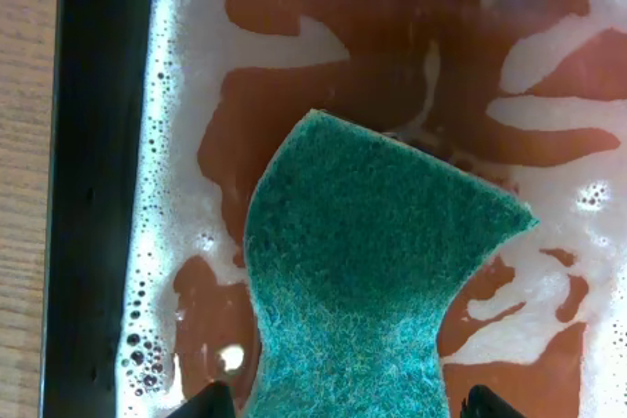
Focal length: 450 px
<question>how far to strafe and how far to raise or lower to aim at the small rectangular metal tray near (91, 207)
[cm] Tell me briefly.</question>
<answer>6 centimetres left and 3 centimetres up, roughly.</answer>
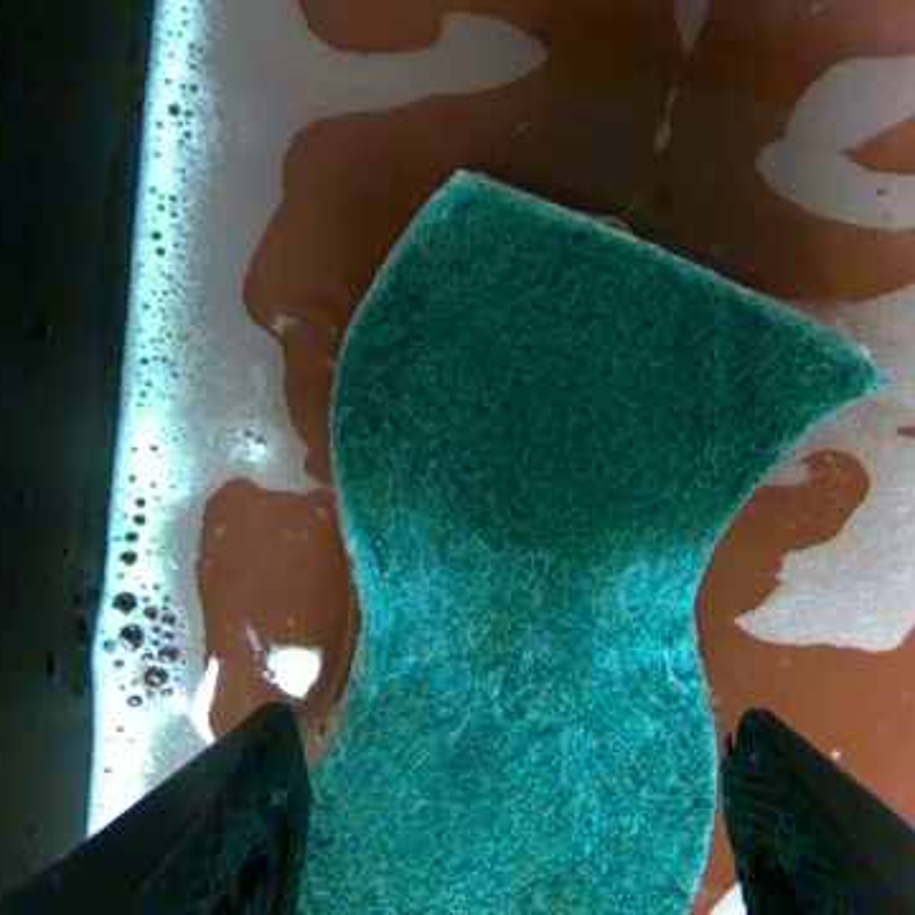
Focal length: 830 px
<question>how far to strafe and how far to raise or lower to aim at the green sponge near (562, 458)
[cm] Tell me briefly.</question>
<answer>1 centimetre right and 2 centimetres up, roughly.</answer>
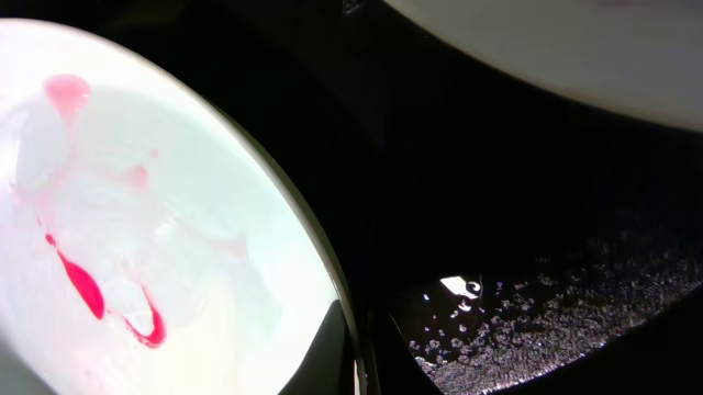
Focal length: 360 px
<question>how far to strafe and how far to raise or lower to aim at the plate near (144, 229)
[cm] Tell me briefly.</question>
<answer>6 centimetres left and 2 centimetres up, roughly.</answer>
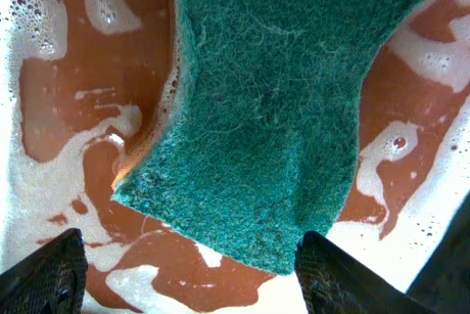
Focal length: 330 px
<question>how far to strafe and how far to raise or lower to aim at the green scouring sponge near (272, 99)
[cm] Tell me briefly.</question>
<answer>2 centimetres right and 4 centimetres up, roughly.</answer>
